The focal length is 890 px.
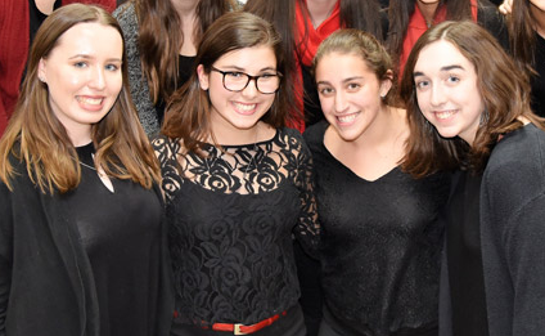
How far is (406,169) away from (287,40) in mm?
769

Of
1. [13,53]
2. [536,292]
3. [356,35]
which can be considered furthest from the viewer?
[13,53]

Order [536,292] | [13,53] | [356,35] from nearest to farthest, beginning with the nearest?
[536,292], [356,35], [13,53]

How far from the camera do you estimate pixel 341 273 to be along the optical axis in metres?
2.77

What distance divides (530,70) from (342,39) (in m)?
0.87

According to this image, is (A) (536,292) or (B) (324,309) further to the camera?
(B) (324,309)

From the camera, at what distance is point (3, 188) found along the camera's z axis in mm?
2371

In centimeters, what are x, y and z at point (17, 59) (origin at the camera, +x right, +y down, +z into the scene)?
(-91, -39, 315)

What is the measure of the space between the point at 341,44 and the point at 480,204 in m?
0.63

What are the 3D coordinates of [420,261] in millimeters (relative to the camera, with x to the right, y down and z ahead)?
(442, 276, 2679)

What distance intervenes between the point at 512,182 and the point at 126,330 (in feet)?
3.73

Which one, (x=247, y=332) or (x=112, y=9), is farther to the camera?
(x=112, y=9)

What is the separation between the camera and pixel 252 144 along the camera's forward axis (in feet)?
8.89

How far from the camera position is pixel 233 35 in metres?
2.58

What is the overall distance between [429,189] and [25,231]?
1156mm

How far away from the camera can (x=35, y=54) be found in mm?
2456

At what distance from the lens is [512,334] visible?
232 cm

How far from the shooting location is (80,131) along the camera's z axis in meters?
2.51

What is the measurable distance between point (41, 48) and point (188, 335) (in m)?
0.95

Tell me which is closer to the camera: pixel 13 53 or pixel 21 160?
pixel 21 160

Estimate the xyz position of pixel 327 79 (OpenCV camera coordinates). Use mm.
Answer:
(161, -262, 2600)

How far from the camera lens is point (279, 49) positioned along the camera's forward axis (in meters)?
2.65

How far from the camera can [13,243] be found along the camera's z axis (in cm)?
239
